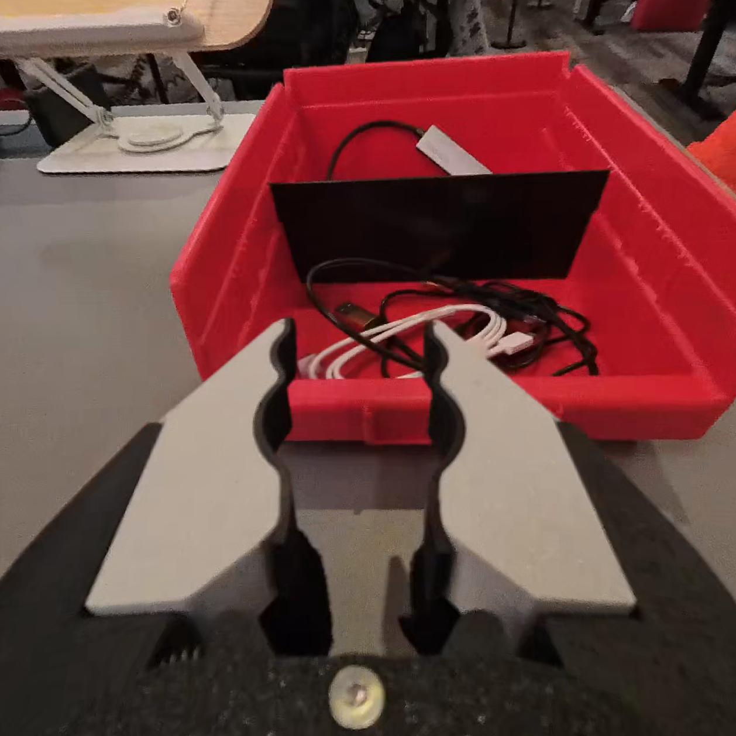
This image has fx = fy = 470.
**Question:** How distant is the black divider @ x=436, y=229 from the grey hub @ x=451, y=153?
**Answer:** A string stretched from the grey hub @ x=451, y=153 to the black divider @ x=436, y=229 would measure 109 mm.

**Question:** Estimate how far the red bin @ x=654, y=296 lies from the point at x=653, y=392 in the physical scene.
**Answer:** As the crow flies, the point at x=653, y=392 to the red bin @ x=654, y=296 is 66 mm.

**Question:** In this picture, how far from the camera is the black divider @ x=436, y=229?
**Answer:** The photo places the black divider @ x=436, y=229 at a depth of 296 mm.

